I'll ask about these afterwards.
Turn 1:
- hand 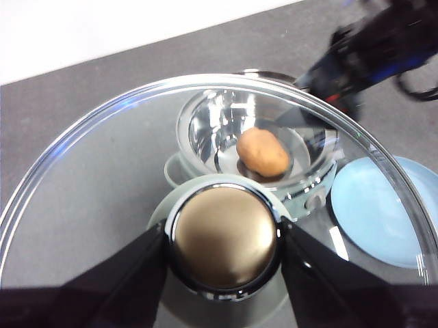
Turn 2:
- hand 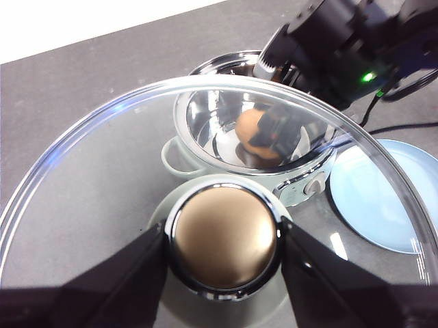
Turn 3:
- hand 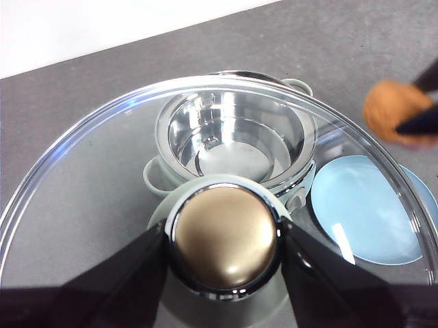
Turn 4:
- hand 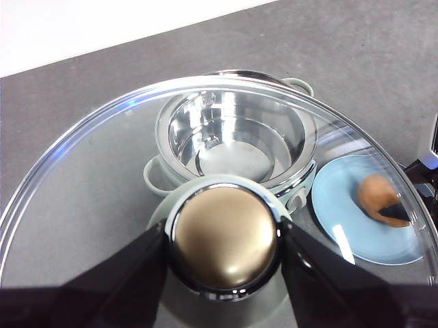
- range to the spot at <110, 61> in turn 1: 79.0 cm
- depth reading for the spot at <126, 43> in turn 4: 80.5 cm
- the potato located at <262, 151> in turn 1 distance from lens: 43.7 cm
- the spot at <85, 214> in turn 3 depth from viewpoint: 52.6 cm
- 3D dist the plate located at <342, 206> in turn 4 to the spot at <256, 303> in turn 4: 43.9 cm
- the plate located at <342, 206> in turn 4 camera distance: 51.5 cm
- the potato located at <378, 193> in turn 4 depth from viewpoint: 49.4 cm
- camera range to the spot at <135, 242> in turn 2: 10.5 cm
